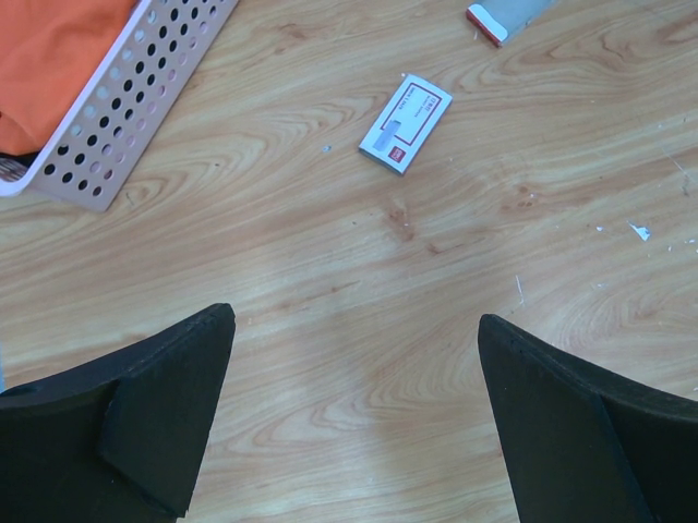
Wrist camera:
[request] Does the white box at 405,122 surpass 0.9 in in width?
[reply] yes
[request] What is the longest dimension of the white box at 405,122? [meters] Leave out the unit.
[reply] 0.068
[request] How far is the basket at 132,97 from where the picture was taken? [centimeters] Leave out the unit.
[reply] 29.5
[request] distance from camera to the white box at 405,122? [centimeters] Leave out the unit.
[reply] 30.9
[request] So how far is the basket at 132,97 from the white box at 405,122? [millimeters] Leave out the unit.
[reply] 193
